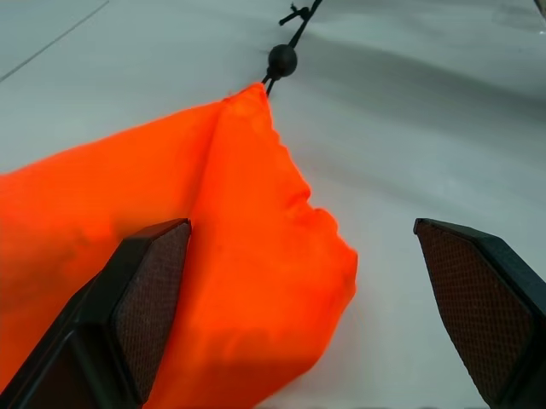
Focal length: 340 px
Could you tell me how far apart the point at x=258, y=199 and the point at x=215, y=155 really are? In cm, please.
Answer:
2.4
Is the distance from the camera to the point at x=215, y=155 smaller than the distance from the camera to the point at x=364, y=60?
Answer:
yes
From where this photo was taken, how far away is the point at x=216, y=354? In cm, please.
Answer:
8.6
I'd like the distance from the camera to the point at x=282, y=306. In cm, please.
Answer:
9.8
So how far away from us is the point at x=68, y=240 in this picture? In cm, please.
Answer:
10.7
